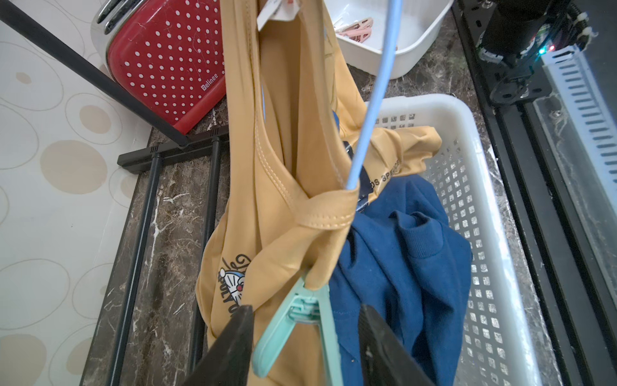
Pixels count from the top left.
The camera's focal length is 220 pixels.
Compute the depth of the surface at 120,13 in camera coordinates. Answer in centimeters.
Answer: 36.9 centimeters
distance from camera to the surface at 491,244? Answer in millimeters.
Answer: 191 millimeters
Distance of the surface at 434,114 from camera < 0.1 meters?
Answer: No
